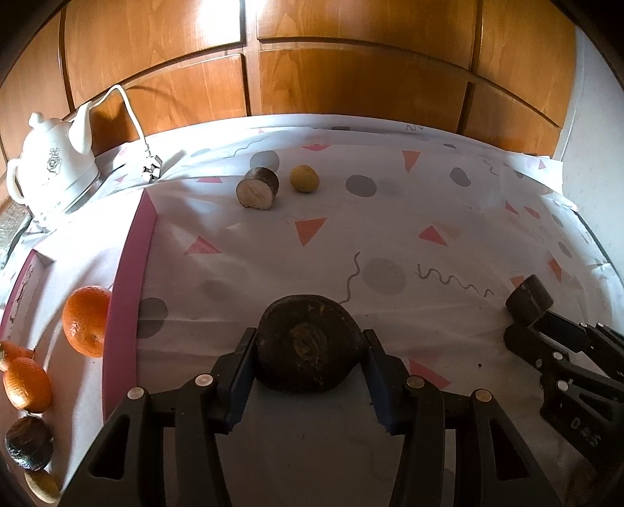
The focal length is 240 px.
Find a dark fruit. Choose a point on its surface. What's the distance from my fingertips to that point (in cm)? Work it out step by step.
Where the fingertips would meet: pixel (309, 333), depth ~ 13.1 cm
Dark fruit: pixel (311, 345), depth ~ 9.7 cm
Ahead = object depth - fingertip depth = 9.7 - 13.1 = -3.4 cm
Right of the fingertips ~ 0.1 cm
Down from the fingertips ~ -0.4 cm
Distance = sqrt(ahead**2 + right**2 + down**2) = sqrt((-3.4)**2 + 0.1**2 + (-0.4)**2) = 3.4 cm
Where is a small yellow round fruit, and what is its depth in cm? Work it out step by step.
Location: (304, 178)
Edge pixels: (289, 178), (318, 178)
Span in pixels = 318 - 289 = 29 px
Physical span ~ 2.6 cm
Depth = focal length * physical span / span in pixels = 240 * 2.6 / 29 = 21.5 cm
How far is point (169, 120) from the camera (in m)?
0.30
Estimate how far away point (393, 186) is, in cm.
22.3
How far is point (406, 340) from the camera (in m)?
0.12
